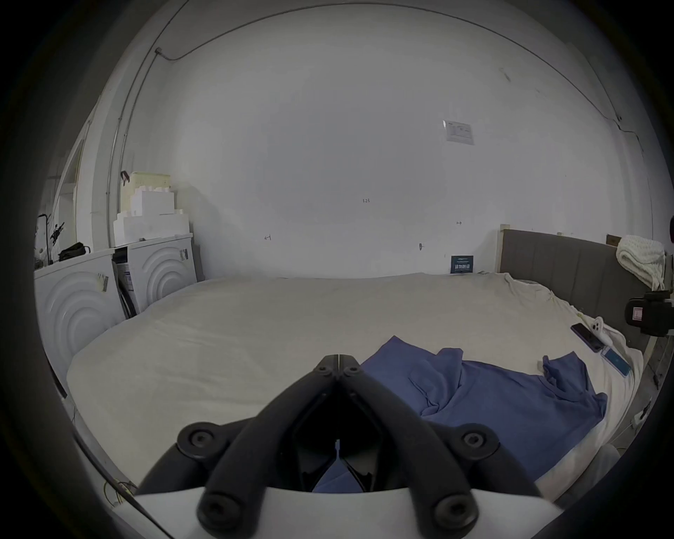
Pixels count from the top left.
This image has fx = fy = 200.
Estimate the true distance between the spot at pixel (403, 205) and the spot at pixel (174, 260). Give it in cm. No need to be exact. ~150 centimeters
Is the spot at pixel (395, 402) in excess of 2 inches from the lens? yes
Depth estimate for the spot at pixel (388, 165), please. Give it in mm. Roughly 1077 millimeters.
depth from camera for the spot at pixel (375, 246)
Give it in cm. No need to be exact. Looks like 120 centimeters.
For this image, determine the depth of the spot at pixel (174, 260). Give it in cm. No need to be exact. Approximately 101 centimeters.
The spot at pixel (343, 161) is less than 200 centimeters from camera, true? yes
